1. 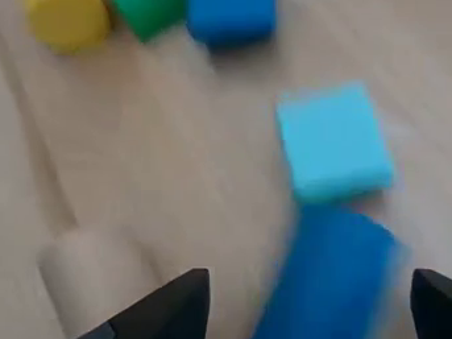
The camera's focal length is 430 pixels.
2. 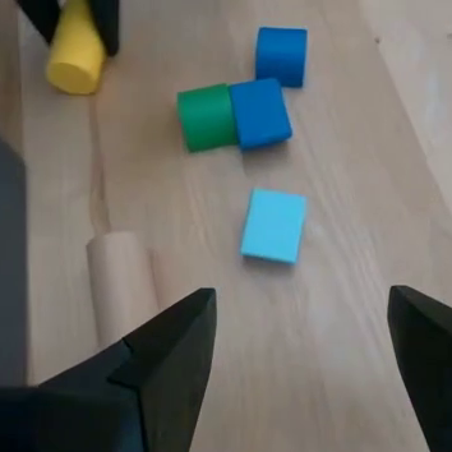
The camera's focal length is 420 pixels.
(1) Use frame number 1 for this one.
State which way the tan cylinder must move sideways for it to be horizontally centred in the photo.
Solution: right
